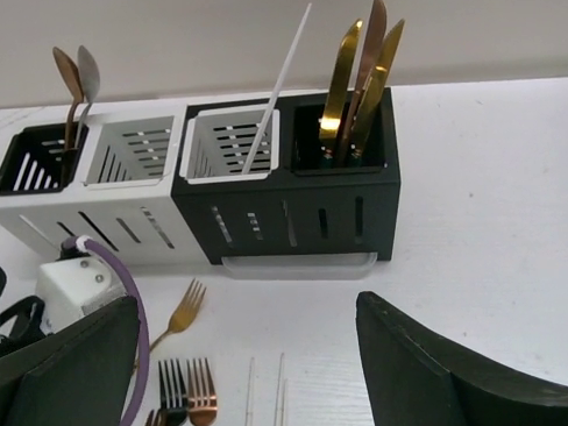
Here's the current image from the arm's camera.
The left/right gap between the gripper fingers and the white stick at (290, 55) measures 3 centimeters to the right.
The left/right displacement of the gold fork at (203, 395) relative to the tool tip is 5 centimeters to the left.
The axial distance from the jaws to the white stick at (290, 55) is 29 centimeters.
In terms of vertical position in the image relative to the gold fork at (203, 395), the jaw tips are further up.
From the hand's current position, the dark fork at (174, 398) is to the left.
